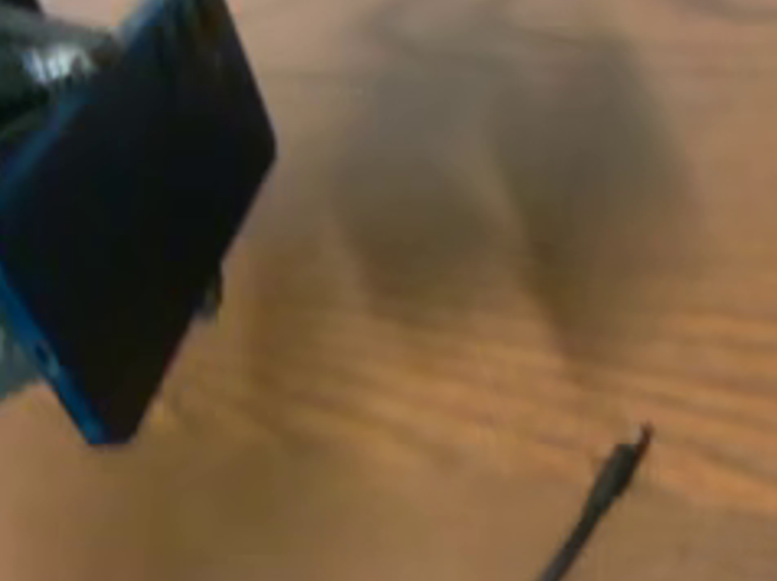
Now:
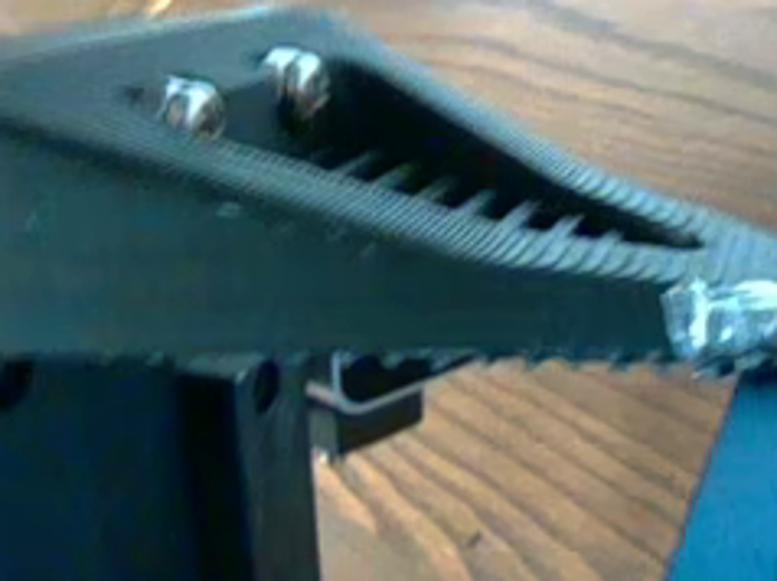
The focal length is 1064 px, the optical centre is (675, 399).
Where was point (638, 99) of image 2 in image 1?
hidden
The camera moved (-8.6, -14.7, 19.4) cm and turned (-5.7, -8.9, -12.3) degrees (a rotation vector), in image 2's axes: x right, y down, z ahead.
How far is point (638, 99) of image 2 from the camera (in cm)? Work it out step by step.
Same point in image 1: hidden, so can't triangulate
Estimated depth ≈ 42.7 cm
